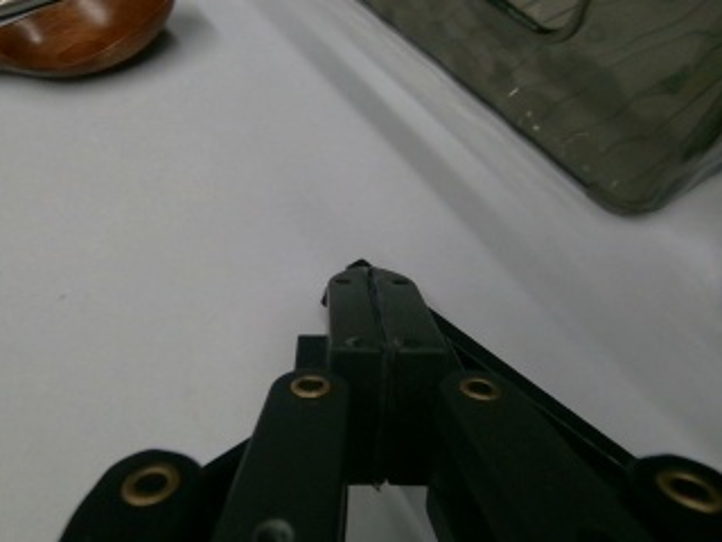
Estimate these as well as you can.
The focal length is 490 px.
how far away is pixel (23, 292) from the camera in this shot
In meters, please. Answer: 0.123 m
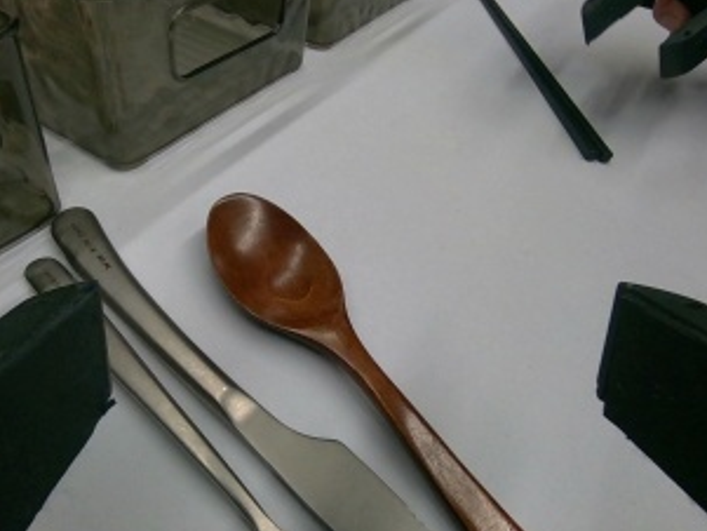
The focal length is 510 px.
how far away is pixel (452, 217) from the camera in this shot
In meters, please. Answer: 0.246 m
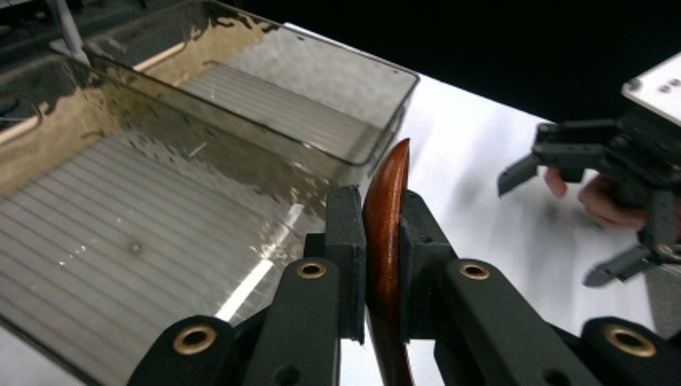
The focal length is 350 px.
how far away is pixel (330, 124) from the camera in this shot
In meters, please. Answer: 0.390 m
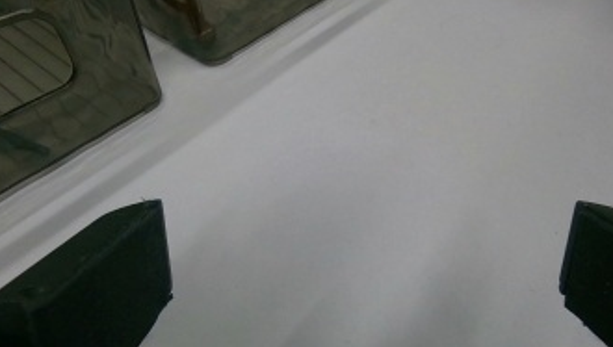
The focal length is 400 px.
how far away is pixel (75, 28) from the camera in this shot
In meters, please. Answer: 0.161 m
